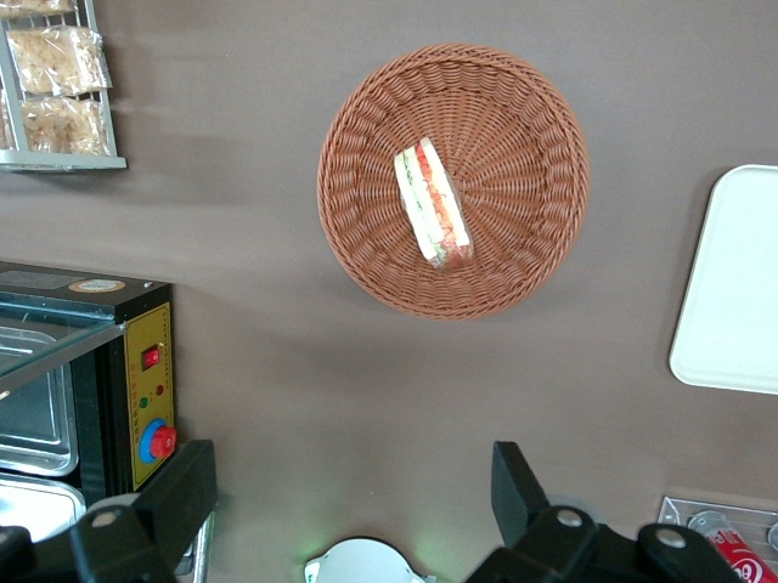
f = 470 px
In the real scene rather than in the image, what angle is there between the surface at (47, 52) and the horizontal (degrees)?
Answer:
14°
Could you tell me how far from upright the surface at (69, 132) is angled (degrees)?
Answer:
72°
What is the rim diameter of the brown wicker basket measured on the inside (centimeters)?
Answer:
27 cm
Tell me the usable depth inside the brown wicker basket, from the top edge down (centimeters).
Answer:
4 cm
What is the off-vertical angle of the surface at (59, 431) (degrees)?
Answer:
75°
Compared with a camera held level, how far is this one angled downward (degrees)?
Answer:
74°
